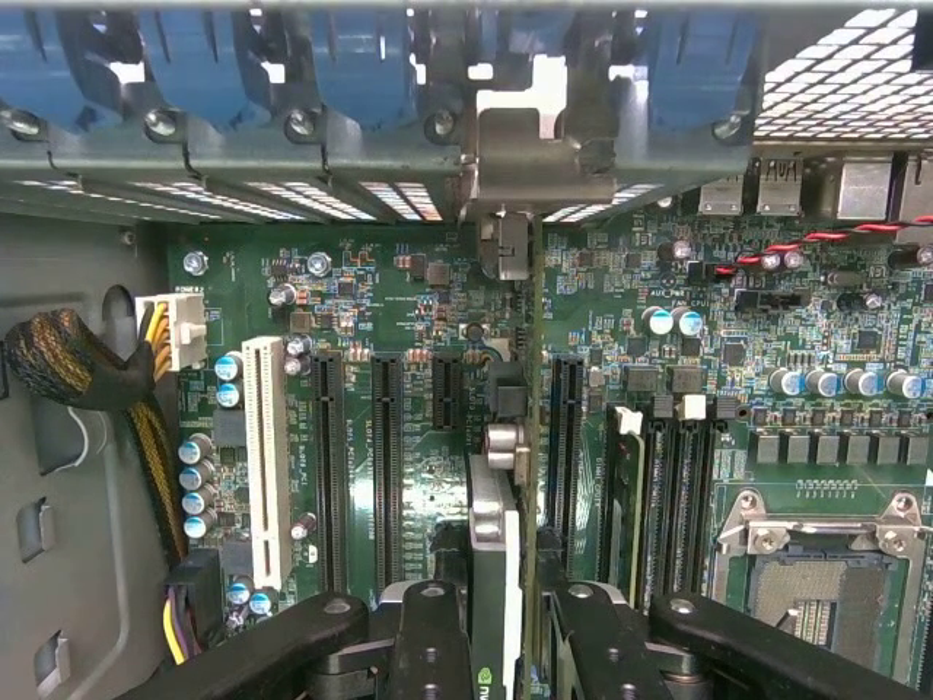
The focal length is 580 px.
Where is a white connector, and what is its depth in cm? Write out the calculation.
Position in the image: (185, 306)
Edges: (168, 293), (176, 370)
Size in the image = sqrt((176 - 168)^2 + (370 - 293)^2) = 77 px
Real size ≈ 2.4 cm
Depth = focal length * real size / size in the image = 580 * 2.4 / 77 = 18.1 cm
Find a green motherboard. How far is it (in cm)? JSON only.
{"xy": [750, 495], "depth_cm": 20.5}
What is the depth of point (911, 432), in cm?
20.1
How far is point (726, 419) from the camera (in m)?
0.185
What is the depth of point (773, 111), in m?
0.127
